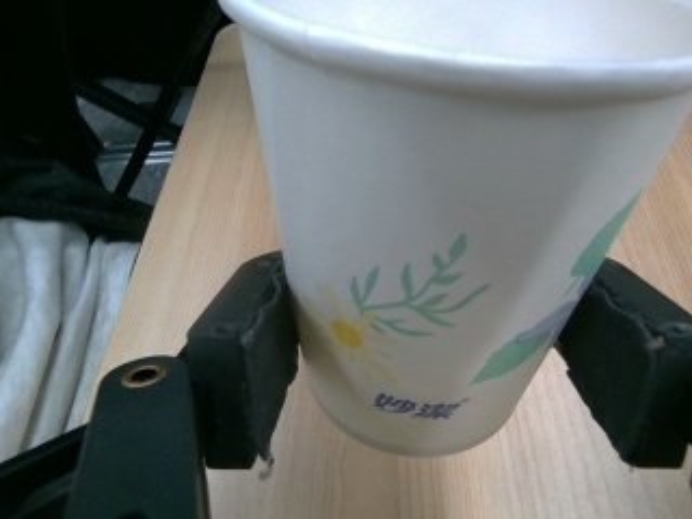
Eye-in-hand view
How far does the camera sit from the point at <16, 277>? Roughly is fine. It's roughly 24 centimetres from the lens.
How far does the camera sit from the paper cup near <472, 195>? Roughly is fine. It's roughly 5 centimetres from the lens.
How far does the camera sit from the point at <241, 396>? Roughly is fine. It's roughly 7 centimetres from the lens.
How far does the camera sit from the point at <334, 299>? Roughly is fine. It's roughly 7 centimetres from the lens.
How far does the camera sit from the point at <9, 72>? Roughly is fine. It's roughly 26 centimetres from the lens.
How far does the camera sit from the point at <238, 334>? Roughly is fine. It's roughly 7 centimetres from the lens.
